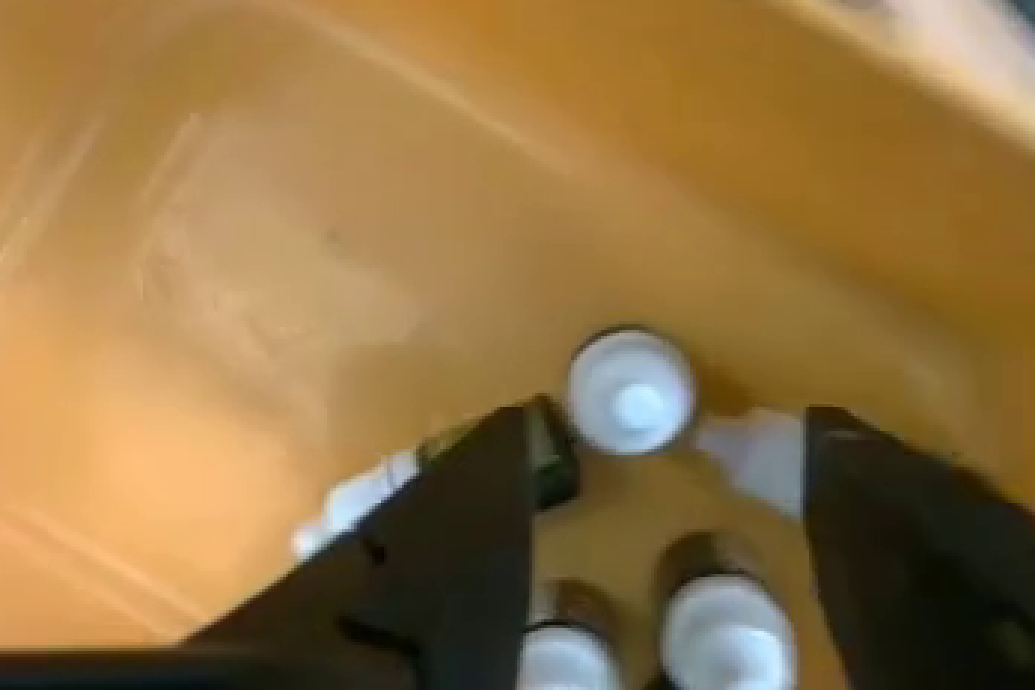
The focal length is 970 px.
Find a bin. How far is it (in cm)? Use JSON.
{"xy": [269, 99], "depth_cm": 17.1}
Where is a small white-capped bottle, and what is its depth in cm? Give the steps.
Position in the image: (634, 382)
Endpoints: (566, 391), (694, 391)
Span in pixels = 694 - 566 = 128 px
Actual span ≈ 1.8 cm
Depth = focal length · actual span / span in pixels = 970 · 1.8 / 128 = 13.6 cm
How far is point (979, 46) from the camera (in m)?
0.18
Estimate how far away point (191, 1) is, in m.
0.17
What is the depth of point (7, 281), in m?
0.17
